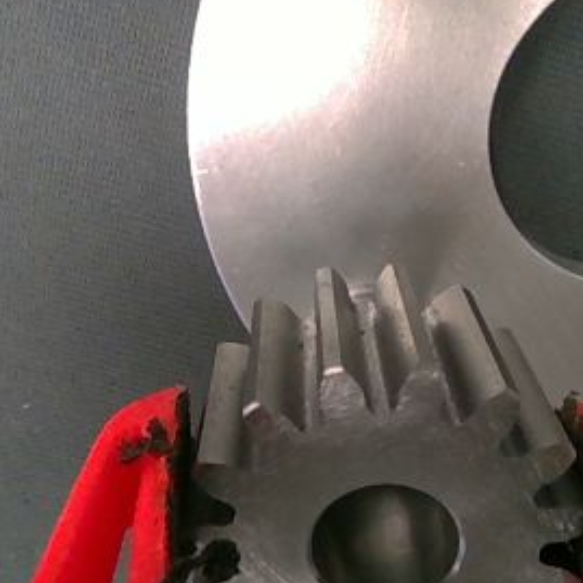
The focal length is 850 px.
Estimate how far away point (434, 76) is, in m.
0.123
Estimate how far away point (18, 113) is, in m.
0.129
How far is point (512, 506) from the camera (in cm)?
8.1
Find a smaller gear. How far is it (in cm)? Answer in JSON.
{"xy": [380, 532], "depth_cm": 8.9}
